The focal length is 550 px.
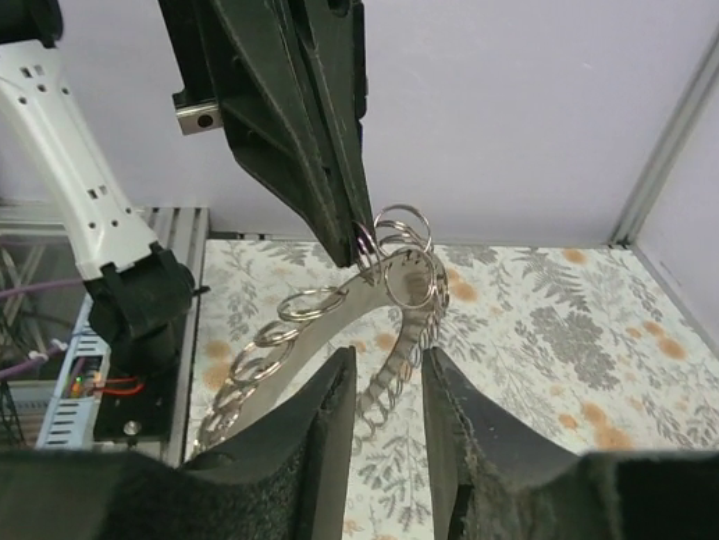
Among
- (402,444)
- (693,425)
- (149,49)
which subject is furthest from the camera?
(149,49)

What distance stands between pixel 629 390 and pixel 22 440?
0.678m

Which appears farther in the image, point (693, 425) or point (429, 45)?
point (429, 45)

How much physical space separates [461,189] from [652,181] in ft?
1.085

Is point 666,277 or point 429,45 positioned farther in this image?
point 666,277

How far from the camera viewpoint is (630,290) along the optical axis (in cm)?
83.2

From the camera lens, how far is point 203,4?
18.2 centimetres

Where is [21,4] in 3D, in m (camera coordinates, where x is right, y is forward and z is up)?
(-0.265, 0.448, 0.208)

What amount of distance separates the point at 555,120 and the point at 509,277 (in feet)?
0.822

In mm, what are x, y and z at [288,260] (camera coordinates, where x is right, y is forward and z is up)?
(-99, 777, 12)

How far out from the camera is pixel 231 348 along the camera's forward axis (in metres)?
0.642

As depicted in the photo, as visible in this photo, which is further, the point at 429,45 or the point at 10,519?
the point at 429,45

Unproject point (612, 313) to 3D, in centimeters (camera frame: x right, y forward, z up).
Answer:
(37.4, 78.0, -6.5)

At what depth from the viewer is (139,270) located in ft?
1.668

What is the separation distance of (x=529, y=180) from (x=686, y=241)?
269 millimetres

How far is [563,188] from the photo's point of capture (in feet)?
2.971

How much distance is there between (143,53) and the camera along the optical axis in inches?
27.51

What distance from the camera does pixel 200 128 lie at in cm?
22.5

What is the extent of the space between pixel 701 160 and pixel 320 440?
36.29 inches

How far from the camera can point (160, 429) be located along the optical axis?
53.9cm

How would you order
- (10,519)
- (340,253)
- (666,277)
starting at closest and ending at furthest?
(10,519)
(340,253)
(666,277)

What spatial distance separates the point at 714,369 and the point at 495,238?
1.304 feet

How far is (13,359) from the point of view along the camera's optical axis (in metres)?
0.597
